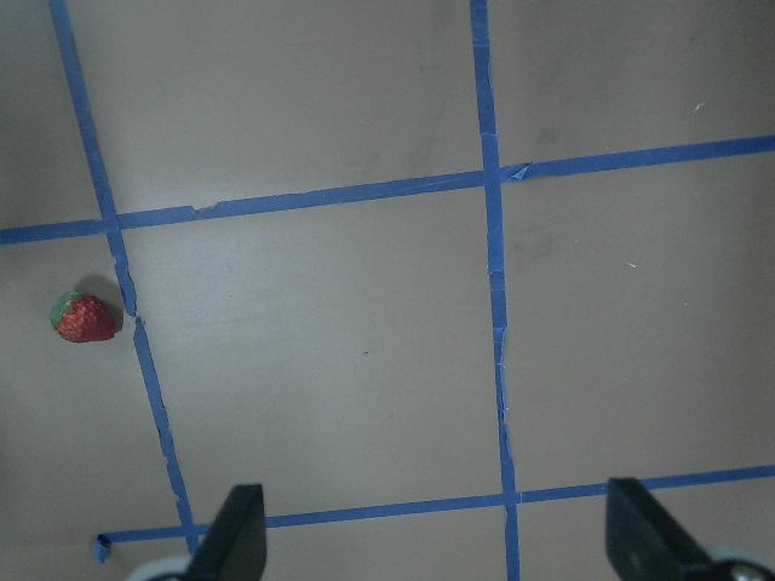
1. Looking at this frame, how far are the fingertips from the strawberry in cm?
~27.5cm
